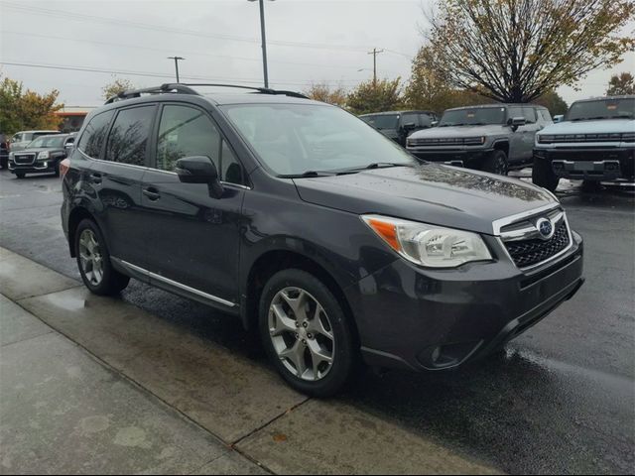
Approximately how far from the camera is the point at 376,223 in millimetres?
2648

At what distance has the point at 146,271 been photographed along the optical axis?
162 inches

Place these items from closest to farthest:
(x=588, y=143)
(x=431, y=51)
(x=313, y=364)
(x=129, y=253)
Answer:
(x=313, y=364) < (x=129, y=253) < (x=588, y=143) < (x=431, y=51)

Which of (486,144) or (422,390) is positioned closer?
(422,390)

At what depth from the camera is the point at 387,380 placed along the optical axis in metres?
3.25

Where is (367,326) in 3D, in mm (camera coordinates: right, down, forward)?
(255, 451, 2666)

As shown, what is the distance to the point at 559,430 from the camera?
265 cm

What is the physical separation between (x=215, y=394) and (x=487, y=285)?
1.68 m

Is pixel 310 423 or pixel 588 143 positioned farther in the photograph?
pixel 588 143

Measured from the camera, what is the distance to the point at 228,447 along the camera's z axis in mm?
2564

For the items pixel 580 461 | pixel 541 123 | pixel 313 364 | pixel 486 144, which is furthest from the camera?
pixel 541 123

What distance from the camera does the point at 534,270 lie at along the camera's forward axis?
9.00 feet

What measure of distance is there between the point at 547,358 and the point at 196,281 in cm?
241

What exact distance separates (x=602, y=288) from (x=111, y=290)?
14.9 feet

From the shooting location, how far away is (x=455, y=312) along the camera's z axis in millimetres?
2482

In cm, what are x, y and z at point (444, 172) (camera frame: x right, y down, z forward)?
(91, -47, 375)

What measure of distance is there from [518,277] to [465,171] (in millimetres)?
1493

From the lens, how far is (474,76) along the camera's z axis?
21281 millimetres

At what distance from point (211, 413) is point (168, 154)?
196 centimetres

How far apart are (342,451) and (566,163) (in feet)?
27.7

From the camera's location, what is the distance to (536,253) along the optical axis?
2.86m

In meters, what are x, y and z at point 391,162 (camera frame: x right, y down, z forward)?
(0.55, -0.56, 3.88)
